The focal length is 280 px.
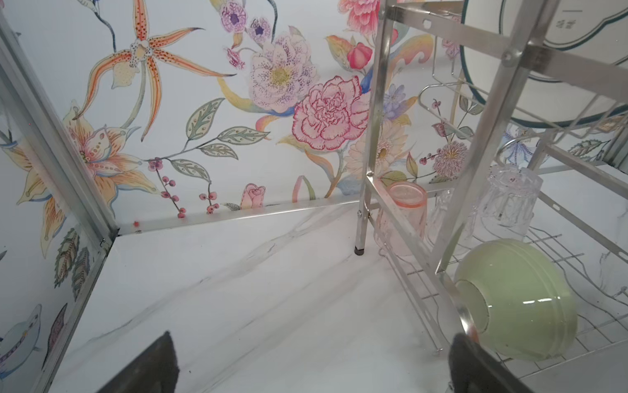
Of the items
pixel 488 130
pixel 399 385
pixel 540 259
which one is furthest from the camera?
pixel 399 385

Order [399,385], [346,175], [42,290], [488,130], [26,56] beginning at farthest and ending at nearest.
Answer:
[346,175] > [42,290] > [26,56] > [399,385] > [488,130]

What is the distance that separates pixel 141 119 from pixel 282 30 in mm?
261

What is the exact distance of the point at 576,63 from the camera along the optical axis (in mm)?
134

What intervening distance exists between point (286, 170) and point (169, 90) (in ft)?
0.774

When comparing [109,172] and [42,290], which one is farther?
[109,172]

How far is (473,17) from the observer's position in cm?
27.2

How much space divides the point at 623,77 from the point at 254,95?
0.434 metres

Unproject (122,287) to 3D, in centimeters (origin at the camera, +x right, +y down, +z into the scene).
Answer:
(-28.7, 12.7, 42.1)

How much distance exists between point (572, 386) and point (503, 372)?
388mm

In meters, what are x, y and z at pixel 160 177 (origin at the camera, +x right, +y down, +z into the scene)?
(-0.280, -0.033, 0.508)

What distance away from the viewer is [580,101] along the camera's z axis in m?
0.194

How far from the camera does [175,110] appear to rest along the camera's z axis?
45.2cm

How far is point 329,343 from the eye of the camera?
1.189ft

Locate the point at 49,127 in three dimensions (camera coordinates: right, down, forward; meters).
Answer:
(-0.379, -0.093, 0.397)

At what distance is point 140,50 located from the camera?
15.53 inches

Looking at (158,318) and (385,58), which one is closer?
(385,58)

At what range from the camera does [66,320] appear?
0.431 metres

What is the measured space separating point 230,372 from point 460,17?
1.504ft

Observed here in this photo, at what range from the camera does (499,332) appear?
0.267 meters

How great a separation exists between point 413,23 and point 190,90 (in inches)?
13.52

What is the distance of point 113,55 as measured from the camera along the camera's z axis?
39.0cm

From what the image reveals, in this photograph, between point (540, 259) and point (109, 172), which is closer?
point (540, 259)
